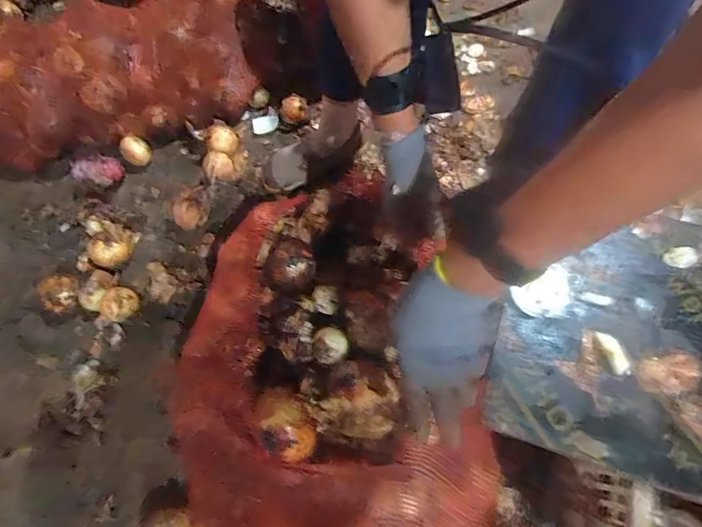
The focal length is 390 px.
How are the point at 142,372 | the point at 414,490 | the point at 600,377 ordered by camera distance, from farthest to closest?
the point at 142,372, the point at 414,490, the point at 600,377

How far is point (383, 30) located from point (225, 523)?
559 mm

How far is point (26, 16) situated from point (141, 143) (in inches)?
23.84

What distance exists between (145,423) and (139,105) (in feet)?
2.194

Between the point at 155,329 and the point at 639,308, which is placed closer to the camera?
the point at 639,308

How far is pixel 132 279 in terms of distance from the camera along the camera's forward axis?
776 mm

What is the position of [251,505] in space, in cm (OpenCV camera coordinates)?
(-12.0, 29.1, 47.0)

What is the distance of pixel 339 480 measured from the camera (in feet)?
1.553

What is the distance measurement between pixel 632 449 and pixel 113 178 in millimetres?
987

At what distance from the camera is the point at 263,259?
65.4cm

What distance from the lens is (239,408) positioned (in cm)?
53.9

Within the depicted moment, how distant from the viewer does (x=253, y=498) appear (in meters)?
0.473

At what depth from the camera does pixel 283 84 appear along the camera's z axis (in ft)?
3.199

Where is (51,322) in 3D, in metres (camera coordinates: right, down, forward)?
(-0.578, 0.114, 0.752)

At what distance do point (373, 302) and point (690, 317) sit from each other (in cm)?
35.3

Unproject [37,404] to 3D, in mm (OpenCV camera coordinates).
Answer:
(-574, 258, 712)

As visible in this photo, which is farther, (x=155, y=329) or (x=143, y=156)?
(x=143, y=156)

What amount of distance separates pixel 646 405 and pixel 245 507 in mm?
459

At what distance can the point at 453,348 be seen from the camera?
0.359 meters

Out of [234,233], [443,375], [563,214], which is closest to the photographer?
[563,214]

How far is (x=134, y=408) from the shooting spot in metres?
0.714

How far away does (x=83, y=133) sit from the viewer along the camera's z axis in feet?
2.729

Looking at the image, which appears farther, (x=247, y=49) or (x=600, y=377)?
(x=247, y=49)
